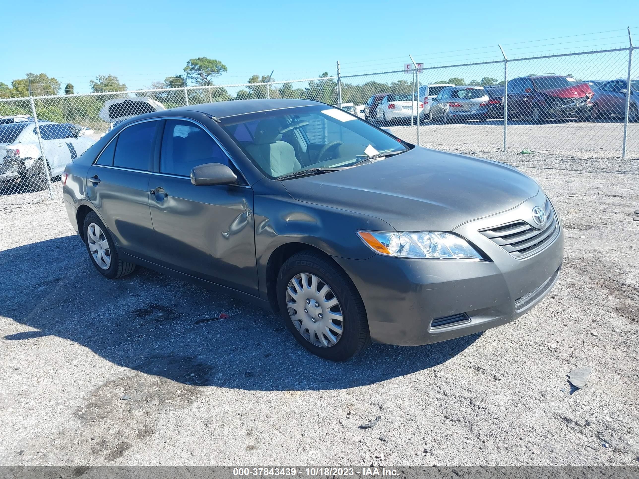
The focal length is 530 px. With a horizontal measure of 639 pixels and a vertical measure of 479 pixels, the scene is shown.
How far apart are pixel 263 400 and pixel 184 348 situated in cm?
101

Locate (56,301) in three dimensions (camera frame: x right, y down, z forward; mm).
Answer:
(-2523, 595, 5129)

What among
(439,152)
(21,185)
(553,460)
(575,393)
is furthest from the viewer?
(21,185)

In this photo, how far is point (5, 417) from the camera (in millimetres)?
3275

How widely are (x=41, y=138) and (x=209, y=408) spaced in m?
9.63

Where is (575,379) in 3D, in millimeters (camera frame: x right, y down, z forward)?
(1503, 823, 3131)

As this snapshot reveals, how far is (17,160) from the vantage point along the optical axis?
1123cm

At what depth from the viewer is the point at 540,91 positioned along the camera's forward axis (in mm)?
15352

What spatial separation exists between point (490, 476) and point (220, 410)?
1545 mm

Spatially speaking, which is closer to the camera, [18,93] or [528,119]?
[528,119]

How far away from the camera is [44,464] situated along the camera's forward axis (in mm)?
2812

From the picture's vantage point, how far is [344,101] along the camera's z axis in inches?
636

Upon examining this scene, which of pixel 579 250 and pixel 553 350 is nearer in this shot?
pixel 553 350

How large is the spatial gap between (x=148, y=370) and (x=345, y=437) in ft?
5.19

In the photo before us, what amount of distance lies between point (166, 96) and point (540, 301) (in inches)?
631

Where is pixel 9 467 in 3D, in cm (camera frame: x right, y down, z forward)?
(-163, 120, 280)

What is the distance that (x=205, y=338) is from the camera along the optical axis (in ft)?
13.4

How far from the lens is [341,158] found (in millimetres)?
4164

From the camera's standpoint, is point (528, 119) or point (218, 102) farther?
point (528, 119)

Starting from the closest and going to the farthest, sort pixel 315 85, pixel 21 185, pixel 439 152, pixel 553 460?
pixel 553 460, pixel 439 152, pixel 21 185, pixel 315 85

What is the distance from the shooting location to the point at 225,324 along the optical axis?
4305 millimetres

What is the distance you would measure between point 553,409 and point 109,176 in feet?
13.8

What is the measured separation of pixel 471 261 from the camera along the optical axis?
119 inches
